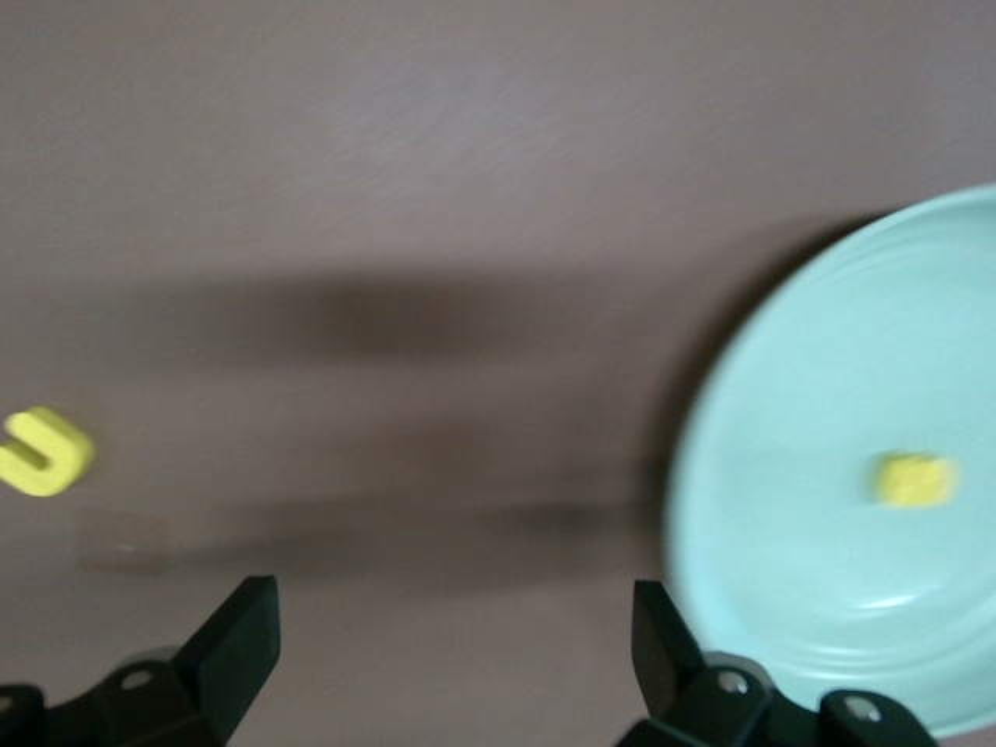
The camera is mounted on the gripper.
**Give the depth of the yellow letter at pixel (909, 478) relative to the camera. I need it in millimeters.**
Around 213 mm.

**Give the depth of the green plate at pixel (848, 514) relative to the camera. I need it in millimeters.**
Around 220 mm.

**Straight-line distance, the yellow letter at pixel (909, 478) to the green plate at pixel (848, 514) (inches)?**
My estimate is 0.9 in.

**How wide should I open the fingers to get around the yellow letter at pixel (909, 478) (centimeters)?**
It measures about 1.9 cm.

